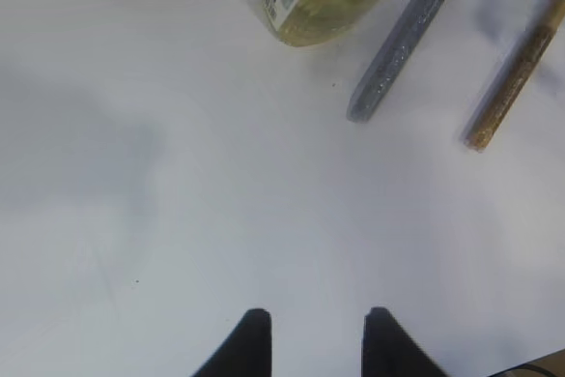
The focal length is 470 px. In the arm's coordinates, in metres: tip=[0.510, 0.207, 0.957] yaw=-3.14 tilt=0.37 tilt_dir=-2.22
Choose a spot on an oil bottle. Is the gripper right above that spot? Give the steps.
Oil bottle: at (310, 17)
Spot straight below the gripper: (246, 243)
Error right in the picture ≈ 0.030 m
Error up in the picture ≈ 0.128 m
Picture right, in the arm's axes = (cos(yaw), sin(yaw)) = (cos(-3.14), sin(-3.14)) = (-1.000, -0.002)
Picture up, in the arm's axes = (-sin(yaw), cos(yaw)) = (0.002, -1.000)
Move = error right * picture right + error up * picture up = 0.030 * (-1.000, -0.002) + 0.128 * (0.002, -1.000) = (-0.030, -0.128) m
Goal = tip + move = (0.510, 0.207) + (-0.030, -0.128) = (0.480, 0.079) m
Length of the move = sqrt((-0.030)^2 + (-0.128)^2) = 0.131 m
Lined up (within 0.02 m)? 0.131 >= 0.02, so no
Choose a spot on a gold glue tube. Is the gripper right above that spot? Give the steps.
Gold glue tube: at (518, 69)
Spot straight below the gripper: (246, 243)
Error right in the picture ≈ 0.190 m
Error up in the picture ≈ 0.120 m
Picture right, in the arm's axes = (cos(yaw), sin(yaw)) = (cos(-3.14), sin(-3.14)) = (-1.000, -0.002)
Picture up, in the arm's axes = (-sin(yaw), cos(yaw)) = (0.002, -1.000)
Move = error right * picture right + error up * picture up = 0.190 * (-1.000, -0.002) + 0.120 * (0.002, -1.000) = (-0.190, -0.120) m
Goal = tip + move = (0.510, 0.207) + (-0.190, -0.120) = (0.320, 0.087) m
Length of the move = sqrt((-0.190)^2 + (-0.120)^2) = 0.225 m
Lined up (within 0.02 m)? 0.225 >= 0.02, so no
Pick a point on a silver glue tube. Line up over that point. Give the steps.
Silver glue tube: at (394, 58)
Spot straight below the gripper: (246, 243)
Error right in the picture ≈ 0.096 m
Error up in the picture ≈ 0.121 m
Picture right, in the arm's axes = (cos(yaw), sin(yaw)) = (cos(-3.14), sin(-3.14)) = (-1.000, -0.002)
Picture up, in the arm's axes = (-sin(yaw), cos(yaw)) = (0.002, -1.000)
Move = error right * picture right + error up * picture up = 0.096 * (-1.000, -0.002) + 0.121 * (0.002, -1.000) = (-0.096, -0.121) m
Goal = tip + move = (0.510, 0.207) + (-0.096, -0.121) = (0.414, 0.086) m
Length of the move = sqrt((-0.096)^2 + (-0.121)^2) = 0.154 m
Already lined up (within 0.02 m)? 0.154 >= 0.02, so no
